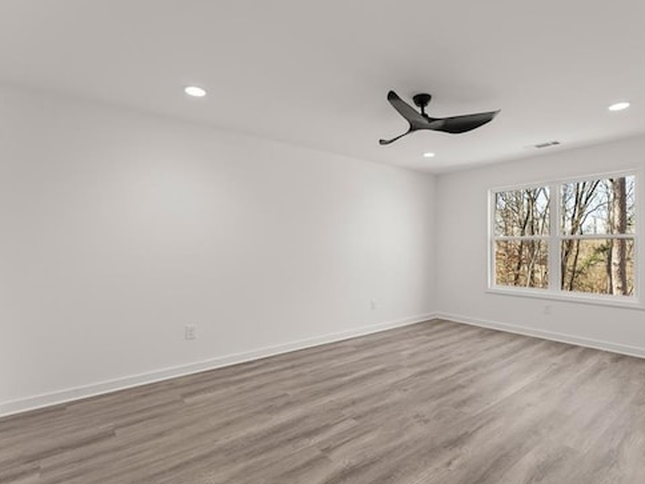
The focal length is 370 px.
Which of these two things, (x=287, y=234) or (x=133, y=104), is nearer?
(x=133, y=104)

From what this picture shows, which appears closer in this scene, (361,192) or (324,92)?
(324,92)

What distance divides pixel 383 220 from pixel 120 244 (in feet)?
10.6

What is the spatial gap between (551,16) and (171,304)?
3.67 metres

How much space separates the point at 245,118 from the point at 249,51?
127cm

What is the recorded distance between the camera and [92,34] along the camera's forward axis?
2294 millimetres

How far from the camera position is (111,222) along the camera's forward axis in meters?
3.43

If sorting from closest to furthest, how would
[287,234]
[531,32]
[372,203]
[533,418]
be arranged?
[531,32], [533,418], [287,234], [372,203]

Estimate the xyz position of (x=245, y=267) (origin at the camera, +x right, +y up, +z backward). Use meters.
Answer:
(-0.80, -0.28, -4.14)

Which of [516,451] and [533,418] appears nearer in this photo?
[516,451]

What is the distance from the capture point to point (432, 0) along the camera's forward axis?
178 cm

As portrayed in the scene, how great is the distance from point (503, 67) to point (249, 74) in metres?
1.75

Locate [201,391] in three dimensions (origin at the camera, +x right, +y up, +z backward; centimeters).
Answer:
(-100, -126, -328)

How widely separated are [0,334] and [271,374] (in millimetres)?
2058

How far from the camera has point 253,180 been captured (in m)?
4.20

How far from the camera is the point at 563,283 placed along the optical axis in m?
4.57

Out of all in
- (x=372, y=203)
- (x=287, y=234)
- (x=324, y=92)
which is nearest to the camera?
(x=324, y=92)

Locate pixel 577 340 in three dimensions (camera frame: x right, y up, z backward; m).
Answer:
(3.13, -1.21, -4.23)

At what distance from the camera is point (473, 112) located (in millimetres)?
3165

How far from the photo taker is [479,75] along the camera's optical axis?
2.51m

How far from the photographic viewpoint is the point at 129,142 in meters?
3.52

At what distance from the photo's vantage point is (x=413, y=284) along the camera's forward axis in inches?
226

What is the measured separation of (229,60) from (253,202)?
1830 millimetres
